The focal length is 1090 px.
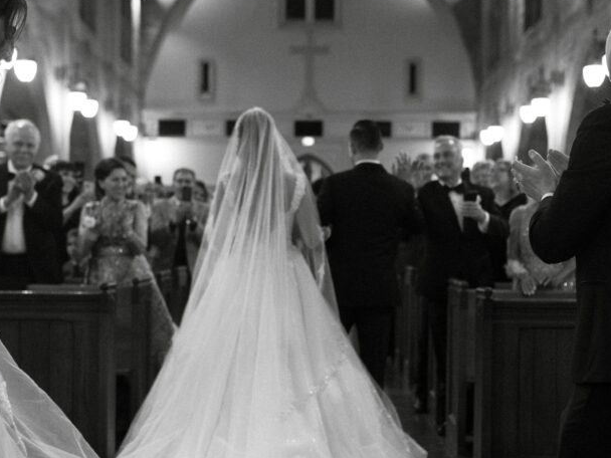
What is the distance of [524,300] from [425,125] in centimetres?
2180

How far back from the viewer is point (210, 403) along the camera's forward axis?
174 inches

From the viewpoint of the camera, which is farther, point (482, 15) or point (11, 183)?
point (482, 15)

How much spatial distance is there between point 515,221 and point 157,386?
252cm

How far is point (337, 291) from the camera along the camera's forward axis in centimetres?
603

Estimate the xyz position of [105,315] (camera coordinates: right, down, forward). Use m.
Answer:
(-1.01, 0.44, 5.51)

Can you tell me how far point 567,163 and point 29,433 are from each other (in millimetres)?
1595

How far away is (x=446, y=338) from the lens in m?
7.11

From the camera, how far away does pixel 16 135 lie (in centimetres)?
619

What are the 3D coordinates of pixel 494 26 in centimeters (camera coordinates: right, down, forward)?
(432, -461, 2504)

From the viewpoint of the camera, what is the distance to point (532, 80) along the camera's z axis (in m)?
19.8

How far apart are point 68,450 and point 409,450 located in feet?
8.10

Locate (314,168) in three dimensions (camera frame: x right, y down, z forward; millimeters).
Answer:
(215, -1526, 27546)

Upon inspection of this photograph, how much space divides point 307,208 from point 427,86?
2239cm

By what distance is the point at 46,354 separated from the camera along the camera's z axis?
555 centimetres

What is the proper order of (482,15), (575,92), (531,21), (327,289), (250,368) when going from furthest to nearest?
(482,15), (531,21), (575,92), (327,289), (250,368)

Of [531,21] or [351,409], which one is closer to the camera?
[351,409]

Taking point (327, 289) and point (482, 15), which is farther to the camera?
point (482, 15)

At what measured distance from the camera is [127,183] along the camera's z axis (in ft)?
21.2

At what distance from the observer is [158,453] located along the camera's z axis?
14.6ft

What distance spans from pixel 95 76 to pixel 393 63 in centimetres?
882

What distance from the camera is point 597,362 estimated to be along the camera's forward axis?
2599mm

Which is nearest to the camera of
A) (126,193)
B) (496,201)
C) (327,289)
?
(327,289)
